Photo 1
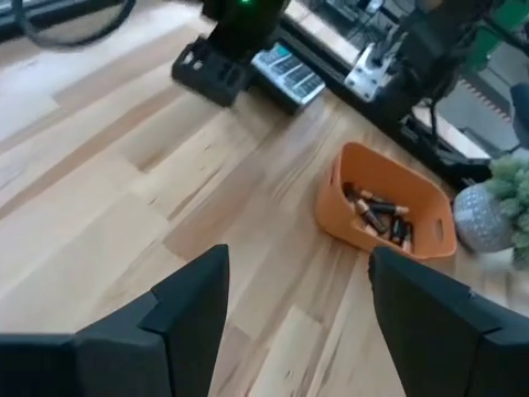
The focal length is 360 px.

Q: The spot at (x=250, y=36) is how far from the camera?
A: 0.316 meters
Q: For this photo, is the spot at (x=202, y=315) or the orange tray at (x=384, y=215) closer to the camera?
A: the spot at (x=202, y=315)
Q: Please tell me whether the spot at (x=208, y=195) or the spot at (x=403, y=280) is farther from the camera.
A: the spot at (x=208, y=195)
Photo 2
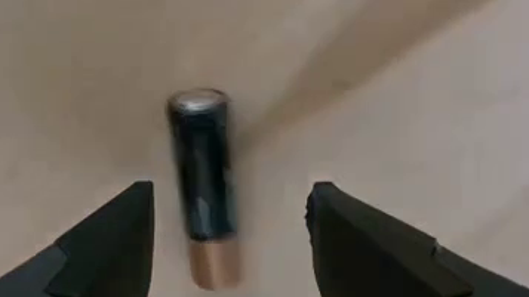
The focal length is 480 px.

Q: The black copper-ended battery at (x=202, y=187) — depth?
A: 0.121 meters
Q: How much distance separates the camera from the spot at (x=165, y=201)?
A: 0.125 meters
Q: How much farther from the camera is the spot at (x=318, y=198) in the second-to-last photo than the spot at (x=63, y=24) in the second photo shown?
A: 0.301 meters
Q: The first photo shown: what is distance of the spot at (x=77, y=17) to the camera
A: 0.398 meters
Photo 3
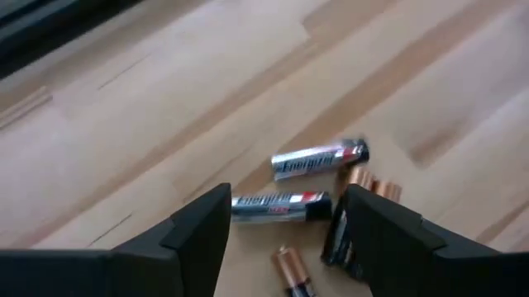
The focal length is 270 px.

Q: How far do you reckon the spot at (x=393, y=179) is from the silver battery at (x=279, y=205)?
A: 0.064 meters
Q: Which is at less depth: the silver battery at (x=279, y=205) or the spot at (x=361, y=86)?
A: the silver battery at (x=279, y=205)
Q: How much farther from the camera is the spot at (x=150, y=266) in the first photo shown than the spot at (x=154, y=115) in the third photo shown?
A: 0.140 meters
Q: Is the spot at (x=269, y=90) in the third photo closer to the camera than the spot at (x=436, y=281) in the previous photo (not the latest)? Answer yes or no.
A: no
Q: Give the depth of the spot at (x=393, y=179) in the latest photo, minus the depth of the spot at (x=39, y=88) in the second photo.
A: 0.038 meters
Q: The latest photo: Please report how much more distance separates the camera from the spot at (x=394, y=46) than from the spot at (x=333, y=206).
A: 0.025 meters
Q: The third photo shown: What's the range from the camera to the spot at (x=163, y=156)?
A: 0.143 meters
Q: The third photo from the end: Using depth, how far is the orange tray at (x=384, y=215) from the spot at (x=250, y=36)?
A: 0.258 meters
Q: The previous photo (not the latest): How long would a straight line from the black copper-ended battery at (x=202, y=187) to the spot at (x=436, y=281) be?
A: 0.066 meters
